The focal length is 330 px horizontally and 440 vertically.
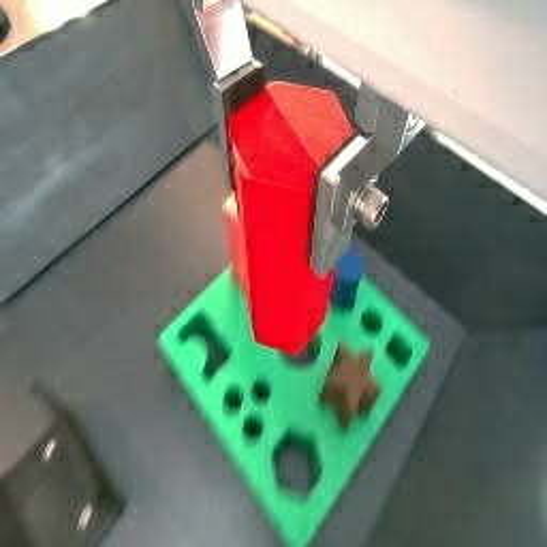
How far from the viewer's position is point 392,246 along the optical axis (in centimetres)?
48.6

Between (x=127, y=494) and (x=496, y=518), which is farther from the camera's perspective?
(x=127, y=494)

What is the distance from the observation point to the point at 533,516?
276mm

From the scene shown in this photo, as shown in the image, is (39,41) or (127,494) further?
(39,41)

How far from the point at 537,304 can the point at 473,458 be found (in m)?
0.160

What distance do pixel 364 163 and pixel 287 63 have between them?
0.417 meters

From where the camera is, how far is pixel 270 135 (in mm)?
126

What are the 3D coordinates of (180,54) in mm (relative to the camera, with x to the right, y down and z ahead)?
(-155, -293, 591)

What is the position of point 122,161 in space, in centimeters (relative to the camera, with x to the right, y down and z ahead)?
(-23.7, -13.8, 54.5)

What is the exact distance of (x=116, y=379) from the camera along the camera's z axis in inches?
16.71

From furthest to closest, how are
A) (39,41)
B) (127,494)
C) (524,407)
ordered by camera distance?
(39,41) > (127,494) > (524,407)

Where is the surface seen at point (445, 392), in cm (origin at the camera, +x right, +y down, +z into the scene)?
(22.0, 11.0, 40.9)

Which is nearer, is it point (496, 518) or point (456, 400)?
point (496, 518)

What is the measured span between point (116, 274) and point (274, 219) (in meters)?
0.432

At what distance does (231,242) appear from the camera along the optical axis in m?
0.378

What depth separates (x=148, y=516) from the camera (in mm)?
360

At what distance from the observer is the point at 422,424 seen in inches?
15.82

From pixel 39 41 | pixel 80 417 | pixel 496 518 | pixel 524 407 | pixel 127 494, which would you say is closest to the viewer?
pixel 496 518

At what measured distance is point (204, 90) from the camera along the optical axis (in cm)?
61.5

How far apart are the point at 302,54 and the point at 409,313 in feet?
1.000

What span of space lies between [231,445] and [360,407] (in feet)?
0.447

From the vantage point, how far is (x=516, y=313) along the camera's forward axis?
40.1 centimetres

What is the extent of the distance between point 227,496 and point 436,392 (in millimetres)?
274
